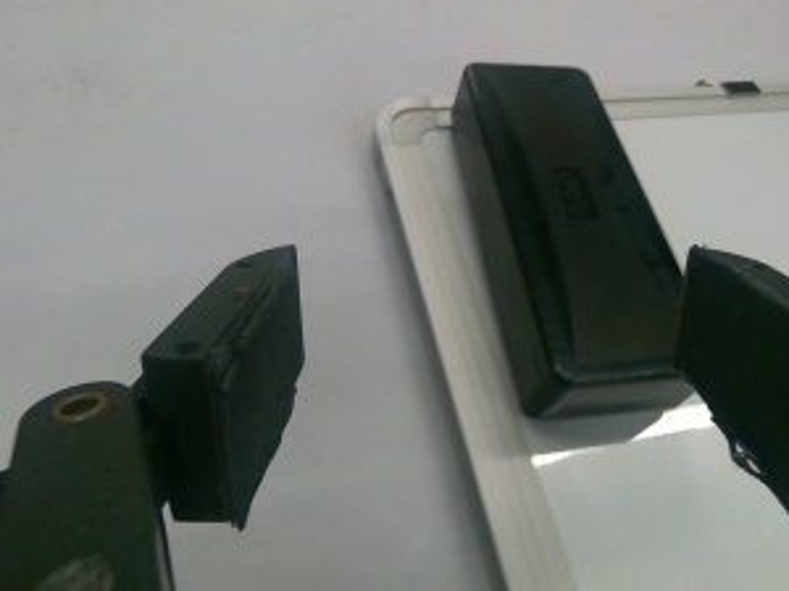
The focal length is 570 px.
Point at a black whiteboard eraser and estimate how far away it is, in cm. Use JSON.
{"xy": [585, 277], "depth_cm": 15.9}
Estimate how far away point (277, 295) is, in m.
0.085
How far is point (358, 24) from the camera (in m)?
0.275
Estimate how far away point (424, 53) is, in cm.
27.0
